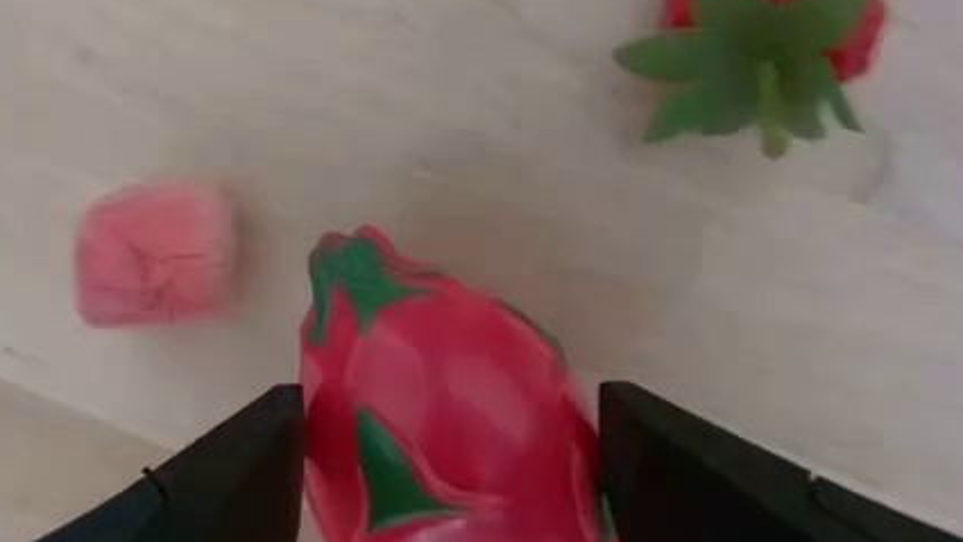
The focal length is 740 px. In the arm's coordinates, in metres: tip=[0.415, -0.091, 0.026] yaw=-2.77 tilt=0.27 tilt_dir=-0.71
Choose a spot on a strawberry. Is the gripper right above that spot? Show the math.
Strawberry: at (767, 1)
Going straight down, the gripper lands at: (450, 413)
Error right in the picture ≈ 0.043 m
Error up in the picture ≈ 0.059 m
Picture right, in the arm's axes = (cos(yaw), sin(yaw)) = (cos(-2.77), sin(-2.77)) = (-0.932, -0.363)
Picture up, in the arm's axes = (-sin(yaw), cos(yaw)) = (0.363, -0.932)
Move = error right · picture right + error up · picture up = 0.043 · (-0.932, -0.363) + 0.059 · (0.363, -0.932) = (-0.019, -0.071) m
Target = tip + move = (0.415, -0.091) + (-0.019, -0.071) = (0.396, -0.162) m
Distance to move = √((-0.019)² + (-0.071)²) = 0.073 m
Lined up (within 0.02 m)? 0.073 ≥ 0.02, so no
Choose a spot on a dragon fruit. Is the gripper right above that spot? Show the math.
Dragon fruit: at (329, 441)
Going straight down, the gripper lands at: (450, 413)
Error right in the picture ≈ -0.016 m
Error up in the picture ≈ -0.002 m
Picture right, in the arm's axes = (cos(yaw), sin(yaw)) = (cos(-2.77), sin(-2.77)) = (-0.932, -0.363)
Picture up, in the arm's axes = (-sin(yaw), cos(yaw)) = (0.363, -0.932)
Move = error right · picture right + error up · picture up = -0.016 · (-0.932, -0.363) + (-0.002) · (0.363, -0.932) = (0.014, 0.008) m
Target = tip + move = (0.415, -0.091) + (0.014, 0.008) = (0.429, -0.083) m
Distance to move = √(0.014² + 0.008²) = 0.016 m
Lined up (within 0.02 m)? 0.016 < 0.02, so yes
